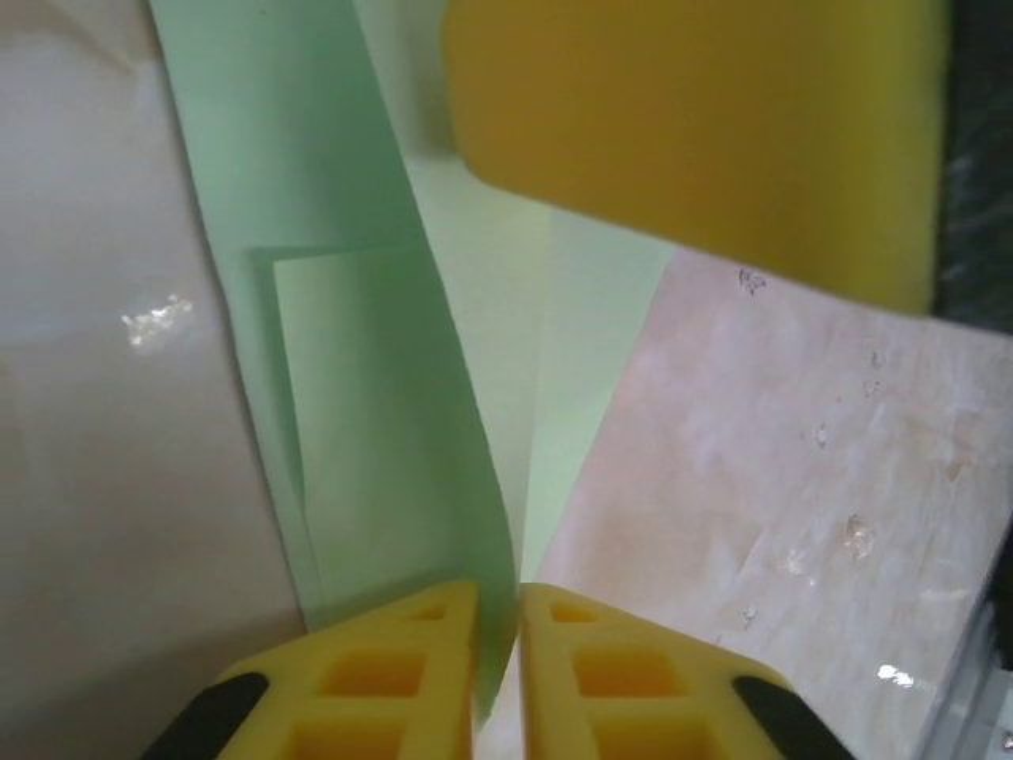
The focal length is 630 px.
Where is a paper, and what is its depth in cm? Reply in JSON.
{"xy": [366, 412], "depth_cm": 8.6}
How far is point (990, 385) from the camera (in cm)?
28.5
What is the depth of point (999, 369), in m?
0.30
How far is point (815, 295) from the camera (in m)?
0.17
